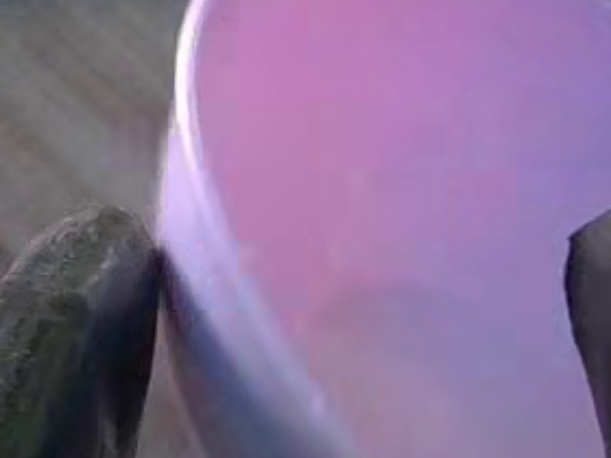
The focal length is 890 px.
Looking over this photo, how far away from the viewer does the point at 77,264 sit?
81 millimetres

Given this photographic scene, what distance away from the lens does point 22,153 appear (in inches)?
7.35

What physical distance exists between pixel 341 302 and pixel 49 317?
0.09 metres

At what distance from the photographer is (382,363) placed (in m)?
0.15

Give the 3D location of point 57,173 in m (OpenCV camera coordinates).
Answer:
(-0.052, -0.012, 0.186)

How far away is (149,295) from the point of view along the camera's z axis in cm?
9.3

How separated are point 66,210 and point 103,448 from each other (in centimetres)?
10.8

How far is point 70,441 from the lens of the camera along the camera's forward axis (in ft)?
0.22

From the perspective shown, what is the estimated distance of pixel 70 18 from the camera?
0.23 metres

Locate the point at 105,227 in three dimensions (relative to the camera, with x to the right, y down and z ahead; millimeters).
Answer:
(-20, 0, 90)

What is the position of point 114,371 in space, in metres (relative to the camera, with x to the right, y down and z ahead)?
(-0.017, 0.013, 0.081)

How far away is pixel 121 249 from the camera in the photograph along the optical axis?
0.09 m

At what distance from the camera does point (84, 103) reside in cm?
20.7

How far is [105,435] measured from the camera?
0.254ft
